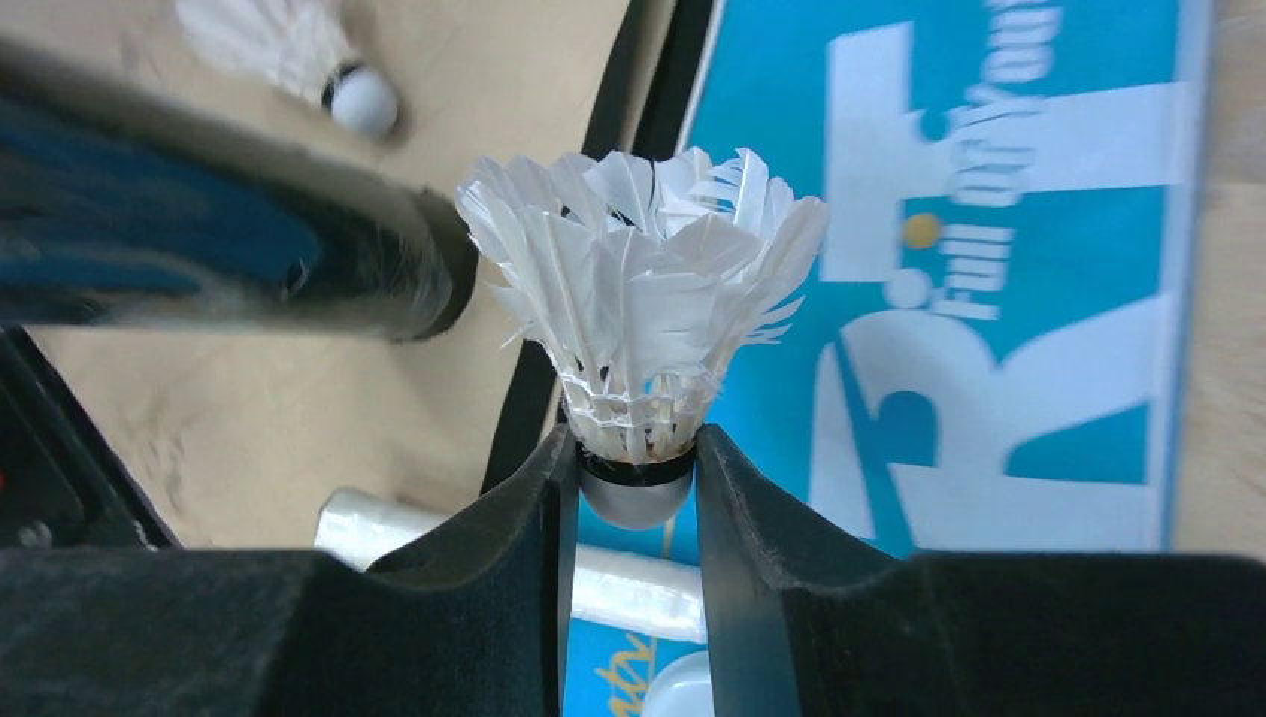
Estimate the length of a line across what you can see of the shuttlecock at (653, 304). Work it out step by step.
Real size ≈ 5.9 cm
Edges: (548, 352), (824, 227)
Apparent size = sqrt((824 - 548)^2 + (352 - 227)^2) = 303 px
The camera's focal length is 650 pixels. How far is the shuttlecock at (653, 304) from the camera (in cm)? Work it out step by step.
Depth = focal length * real size / apparent size = 650 * 5.9 / 303 = 12.7 cm
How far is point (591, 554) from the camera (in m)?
0.236
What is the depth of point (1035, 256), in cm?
20.0
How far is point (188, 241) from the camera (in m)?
0.167
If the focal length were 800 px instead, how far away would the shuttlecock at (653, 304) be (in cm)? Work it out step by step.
Depth = focal length * real size / apparent size = 800 * 5.9 / 303 = 15.6 cm
